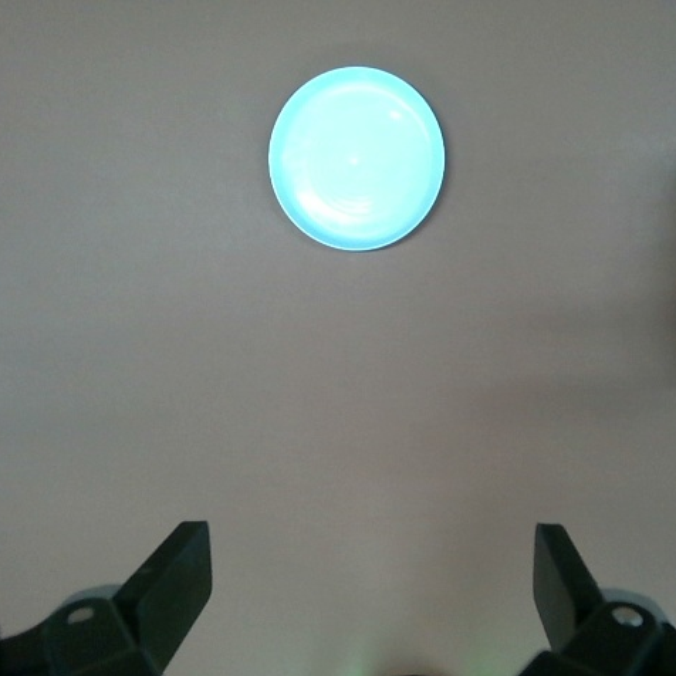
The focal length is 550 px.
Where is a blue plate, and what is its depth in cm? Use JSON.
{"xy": [357, 158], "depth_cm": 58.3}
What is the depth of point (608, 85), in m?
0.564
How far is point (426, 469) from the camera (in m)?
0.645
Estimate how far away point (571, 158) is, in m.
0.578
